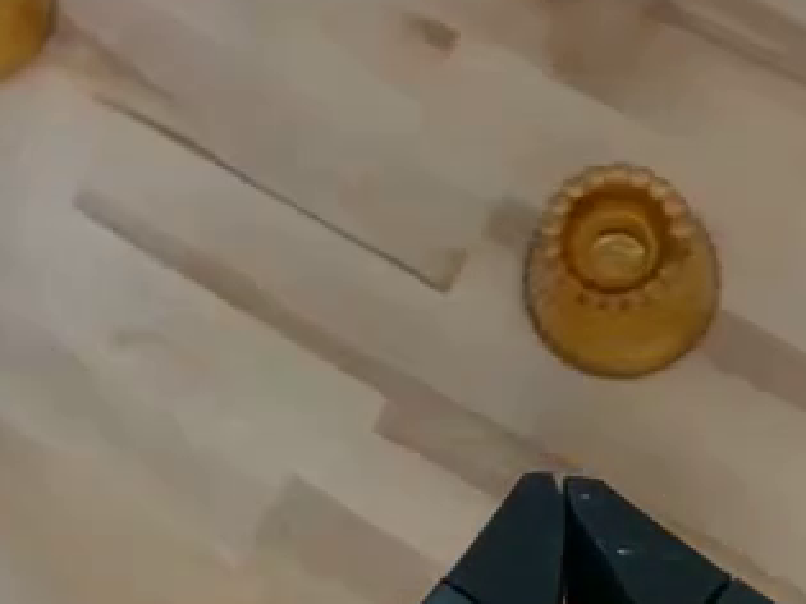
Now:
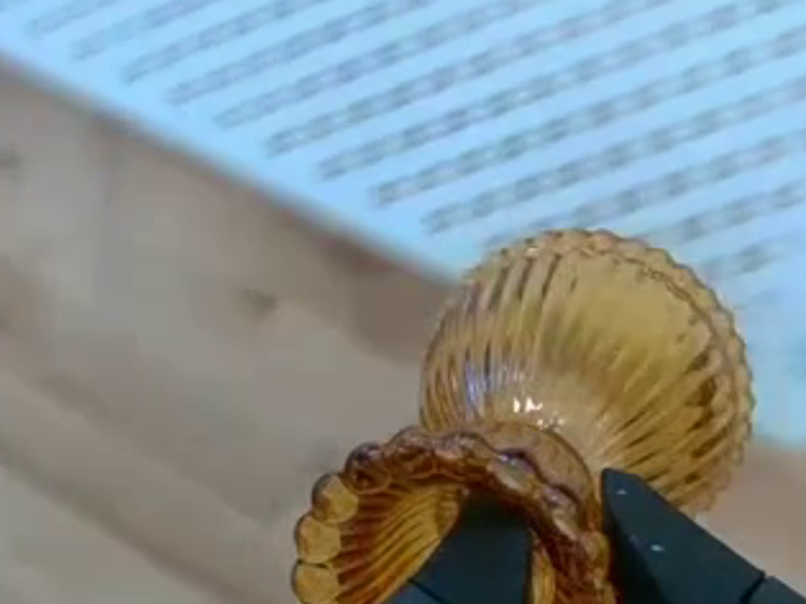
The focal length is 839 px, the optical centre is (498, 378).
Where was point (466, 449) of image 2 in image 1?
moved
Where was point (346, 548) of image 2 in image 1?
moved
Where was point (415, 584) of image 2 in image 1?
on the gripper
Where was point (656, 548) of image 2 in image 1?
on the gripper
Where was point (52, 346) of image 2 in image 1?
[177, 91]
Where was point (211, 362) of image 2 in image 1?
[374, 103]
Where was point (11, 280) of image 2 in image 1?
[130, 15]
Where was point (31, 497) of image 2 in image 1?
[144, 270]
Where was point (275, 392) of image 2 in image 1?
[452, 137]
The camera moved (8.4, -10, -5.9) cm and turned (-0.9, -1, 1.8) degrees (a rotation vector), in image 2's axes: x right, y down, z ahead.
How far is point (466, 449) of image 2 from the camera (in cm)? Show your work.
Same point in image 1: it moved, so can't triangulate
Depth by eye ≈ 9.8 cm
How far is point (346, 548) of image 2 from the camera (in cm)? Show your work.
Same point in image 1: it moved, so can't triangulate
Depth by eye ≈ 10.3 cm
